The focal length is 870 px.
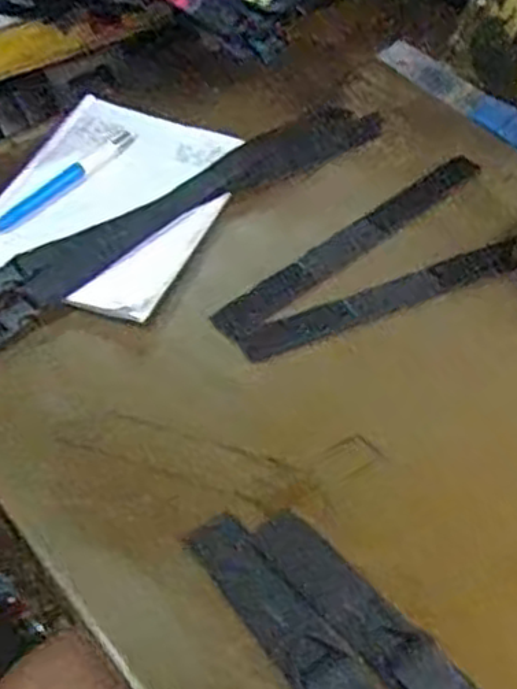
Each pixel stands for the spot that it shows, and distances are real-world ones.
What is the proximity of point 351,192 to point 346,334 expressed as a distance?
0.135m

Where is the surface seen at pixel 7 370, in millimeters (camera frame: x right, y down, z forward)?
(-167, 18, 602)

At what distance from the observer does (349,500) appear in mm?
517

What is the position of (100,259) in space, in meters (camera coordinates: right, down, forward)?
(-0.109, -0.059, 0.625)

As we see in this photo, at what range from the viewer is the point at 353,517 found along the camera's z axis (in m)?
0.511

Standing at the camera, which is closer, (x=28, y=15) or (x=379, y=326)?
(x=379, y=326)

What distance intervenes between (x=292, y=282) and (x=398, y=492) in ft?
0.591

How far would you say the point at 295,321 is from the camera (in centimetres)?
60.4

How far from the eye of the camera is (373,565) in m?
0.493

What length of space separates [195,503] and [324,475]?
3.12 inches

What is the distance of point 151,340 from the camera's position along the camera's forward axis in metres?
0.596

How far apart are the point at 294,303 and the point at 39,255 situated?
18.2 cm

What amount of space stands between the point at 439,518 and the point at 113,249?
0.296m

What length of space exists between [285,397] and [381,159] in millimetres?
249

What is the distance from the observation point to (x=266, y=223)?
2.173 feet

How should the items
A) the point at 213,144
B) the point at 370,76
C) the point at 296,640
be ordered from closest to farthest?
the point at 296,640
the point at 213,144
the point at 370,76

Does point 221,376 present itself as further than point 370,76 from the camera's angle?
No

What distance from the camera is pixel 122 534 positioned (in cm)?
52.4

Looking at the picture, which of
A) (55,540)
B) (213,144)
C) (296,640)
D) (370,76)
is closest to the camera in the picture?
(296,640)

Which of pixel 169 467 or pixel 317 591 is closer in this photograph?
pixel 317 591

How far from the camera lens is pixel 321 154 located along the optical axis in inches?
27.90

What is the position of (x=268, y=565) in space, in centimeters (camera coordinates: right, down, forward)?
(0.6, 12.6, 49.5)

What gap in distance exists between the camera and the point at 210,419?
55.5cm
